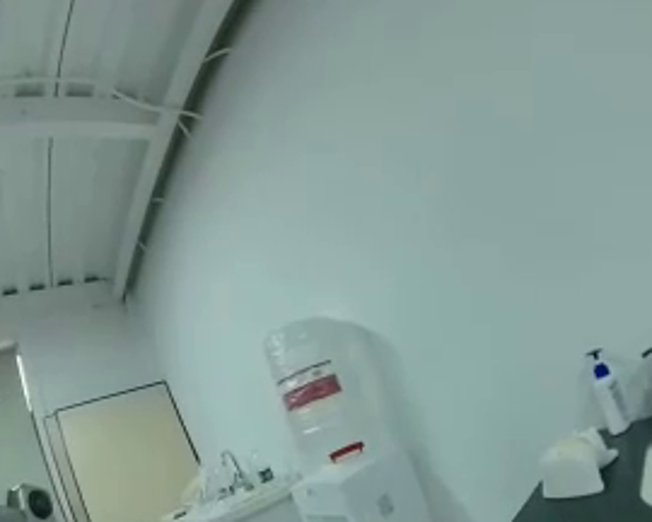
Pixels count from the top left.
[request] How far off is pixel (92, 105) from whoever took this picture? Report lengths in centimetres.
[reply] 190 cm
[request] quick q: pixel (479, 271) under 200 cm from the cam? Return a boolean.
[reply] true
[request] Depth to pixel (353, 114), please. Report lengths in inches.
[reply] 47 in
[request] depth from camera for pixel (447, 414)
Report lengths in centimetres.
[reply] 90 cm
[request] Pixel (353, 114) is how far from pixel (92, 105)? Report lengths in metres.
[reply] 1.57 m
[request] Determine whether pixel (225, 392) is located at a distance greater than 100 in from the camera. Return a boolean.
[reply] false
